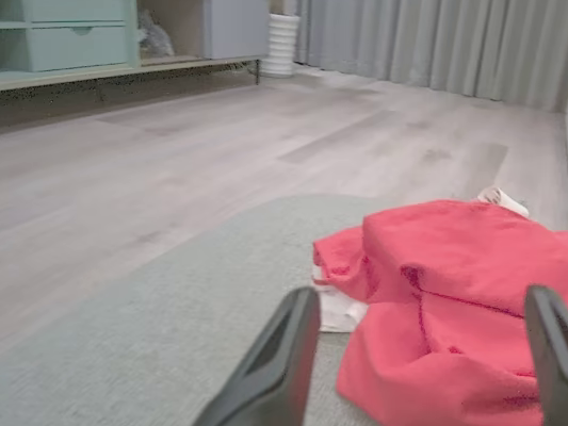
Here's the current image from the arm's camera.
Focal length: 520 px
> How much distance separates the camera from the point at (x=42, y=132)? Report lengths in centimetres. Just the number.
192.4
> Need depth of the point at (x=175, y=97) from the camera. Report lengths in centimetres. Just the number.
258.7
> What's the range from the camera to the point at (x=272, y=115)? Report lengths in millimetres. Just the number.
2403
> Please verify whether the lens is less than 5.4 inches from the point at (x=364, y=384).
No.
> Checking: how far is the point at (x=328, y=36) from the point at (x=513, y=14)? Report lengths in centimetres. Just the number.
128.0
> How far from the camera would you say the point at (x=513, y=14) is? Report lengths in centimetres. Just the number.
322.3
